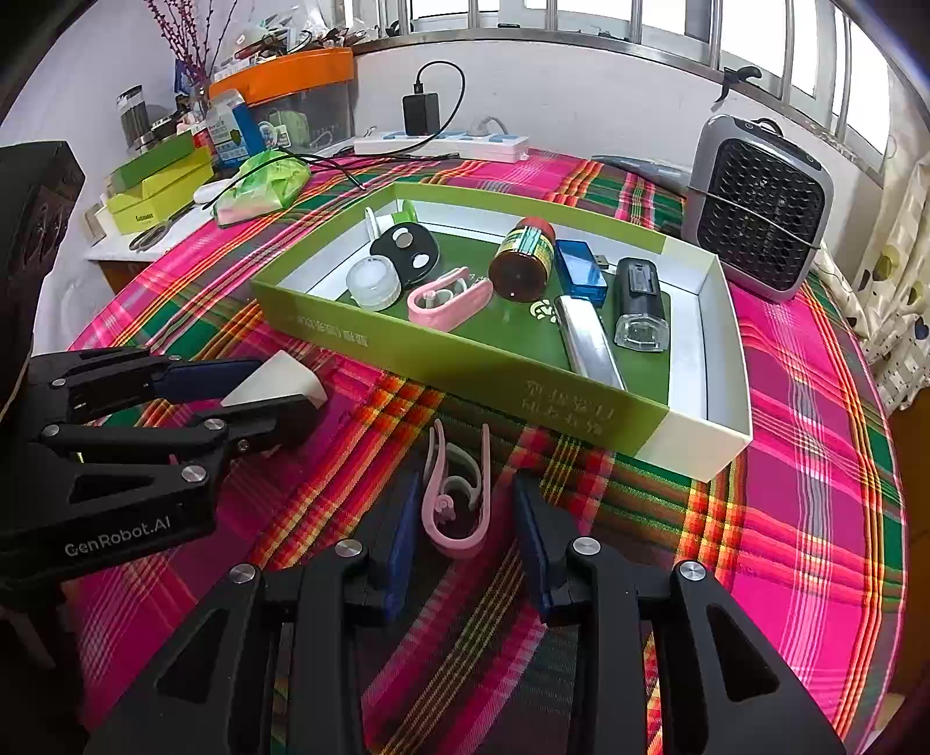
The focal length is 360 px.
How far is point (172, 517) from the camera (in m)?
0.064
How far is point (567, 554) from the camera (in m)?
0.076
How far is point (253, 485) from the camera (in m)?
0.127
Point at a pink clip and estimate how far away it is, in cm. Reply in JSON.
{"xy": [460, 302], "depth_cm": 16.8}
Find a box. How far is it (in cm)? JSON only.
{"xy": [692, 428], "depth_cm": 10.4}
